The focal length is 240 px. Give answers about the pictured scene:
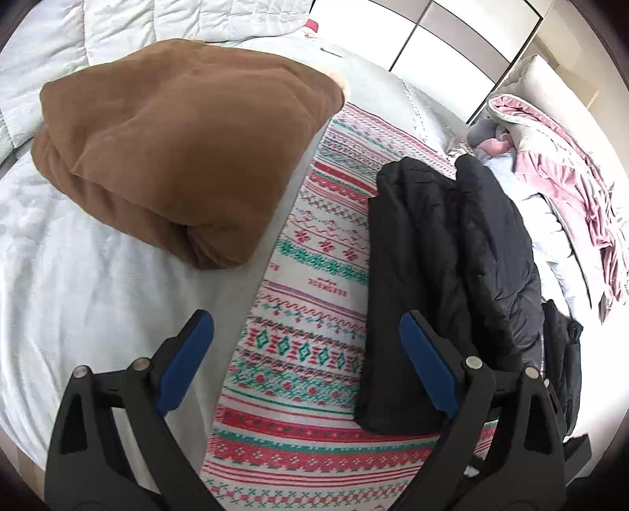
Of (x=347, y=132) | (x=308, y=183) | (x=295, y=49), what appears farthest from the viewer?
(x=295, y=49)

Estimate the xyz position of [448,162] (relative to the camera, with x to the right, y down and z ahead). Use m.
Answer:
(0.384, -0.242, 0.546)

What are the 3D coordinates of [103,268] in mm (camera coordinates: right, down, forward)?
(-186, 16, 165)

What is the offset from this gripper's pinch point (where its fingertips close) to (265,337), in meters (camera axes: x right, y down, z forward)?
(-0.033, 0.035, 0.057)

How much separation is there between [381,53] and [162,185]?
7.346 feet

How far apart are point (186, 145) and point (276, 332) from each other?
16.6cm

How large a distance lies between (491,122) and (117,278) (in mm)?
961

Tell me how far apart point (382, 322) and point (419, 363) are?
10.4 centimetres

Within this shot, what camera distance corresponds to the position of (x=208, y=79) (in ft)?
0.62

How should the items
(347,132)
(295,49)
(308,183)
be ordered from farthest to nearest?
(295,49) > (347,132) > (308,183)

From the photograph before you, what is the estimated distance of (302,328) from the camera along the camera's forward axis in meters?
0.20

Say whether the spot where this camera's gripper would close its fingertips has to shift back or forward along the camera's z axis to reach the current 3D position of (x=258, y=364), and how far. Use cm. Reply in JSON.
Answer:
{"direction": "forward", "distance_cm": 4.4}

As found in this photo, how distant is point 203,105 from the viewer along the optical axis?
6.66 inches

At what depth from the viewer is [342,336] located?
0.21 m

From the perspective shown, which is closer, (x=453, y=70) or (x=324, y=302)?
(x=324, y=302)

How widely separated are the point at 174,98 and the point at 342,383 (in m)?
0.29

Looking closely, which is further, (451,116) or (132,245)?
(451,116)

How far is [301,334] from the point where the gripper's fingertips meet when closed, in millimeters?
77

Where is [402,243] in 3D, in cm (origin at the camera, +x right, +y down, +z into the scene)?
(8.8, -0.8, 21.1)

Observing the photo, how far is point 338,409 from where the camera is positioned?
0.568ft

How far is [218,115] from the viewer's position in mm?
171

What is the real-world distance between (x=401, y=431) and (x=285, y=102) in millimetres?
335

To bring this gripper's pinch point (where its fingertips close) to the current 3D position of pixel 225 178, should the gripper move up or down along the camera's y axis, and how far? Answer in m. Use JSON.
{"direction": "up", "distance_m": 0.089}

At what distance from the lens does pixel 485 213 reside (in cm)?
17.9

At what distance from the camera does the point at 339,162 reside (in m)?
0.34

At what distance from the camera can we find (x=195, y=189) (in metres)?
0.16

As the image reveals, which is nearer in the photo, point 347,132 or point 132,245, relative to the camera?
point 132,245
